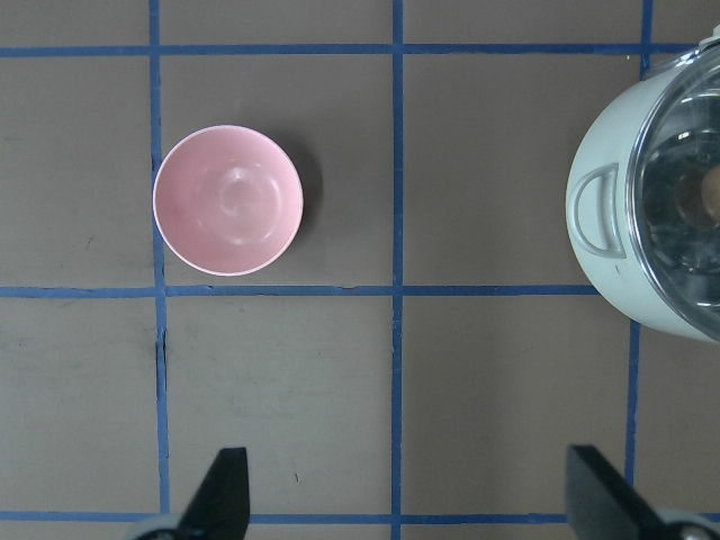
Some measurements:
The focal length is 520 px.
Q: How much lateral travel brings the tool tip in line with the lid at pixel [673, 191]?
A: 27.2 cm right
Q: how much further does the gripper need to advance to be level with the lid at pixel [673, 191]
A: ~32.6 cm
